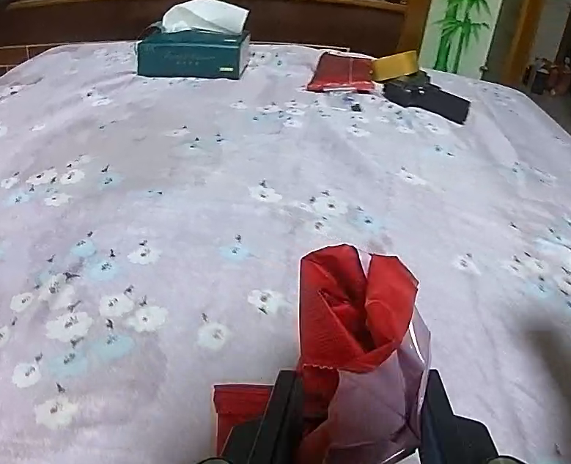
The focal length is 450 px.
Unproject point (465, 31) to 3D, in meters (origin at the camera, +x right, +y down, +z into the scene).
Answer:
(0.425, -0.509, 0.980)

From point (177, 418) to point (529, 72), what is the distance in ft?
14.758

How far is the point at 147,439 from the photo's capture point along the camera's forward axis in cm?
17.8

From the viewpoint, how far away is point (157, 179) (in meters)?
0.355

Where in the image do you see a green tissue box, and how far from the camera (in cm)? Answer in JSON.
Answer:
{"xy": [191, 54], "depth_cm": 55.6}

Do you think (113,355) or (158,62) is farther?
(158,62)

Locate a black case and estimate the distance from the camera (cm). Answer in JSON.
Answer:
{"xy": [427, 95], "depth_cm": 54.6}

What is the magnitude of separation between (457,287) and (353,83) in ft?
1.206

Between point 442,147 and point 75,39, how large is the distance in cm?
87.5

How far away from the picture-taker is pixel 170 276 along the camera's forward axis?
26.5 centimetres

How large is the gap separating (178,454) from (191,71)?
50.5 cm

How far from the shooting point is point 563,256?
0.994ft

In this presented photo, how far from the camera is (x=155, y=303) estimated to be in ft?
0.809

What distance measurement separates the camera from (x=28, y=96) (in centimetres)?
51.6

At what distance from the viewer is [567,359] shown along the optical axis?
0.220 metres

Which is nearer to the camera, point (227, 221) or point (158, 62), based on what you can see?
point (227, 221)

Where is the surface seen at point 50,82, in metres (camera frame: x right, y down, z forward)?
(-0.344, -0.216, 0.561)

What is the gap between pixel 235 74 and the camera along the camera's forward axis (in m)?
0.570

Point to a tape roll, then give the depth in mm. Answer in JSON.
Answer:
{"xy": [396, 66], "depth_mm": 595}

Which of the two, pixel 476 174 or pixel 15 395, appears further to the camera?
pixel 476 174

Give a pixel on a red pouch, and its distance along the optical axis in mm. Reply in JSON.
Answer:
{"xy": [340, 72], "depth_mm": 593}

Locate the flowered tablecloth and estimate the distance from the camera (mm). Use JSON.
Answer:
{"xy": [105, 218], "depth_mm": 309}
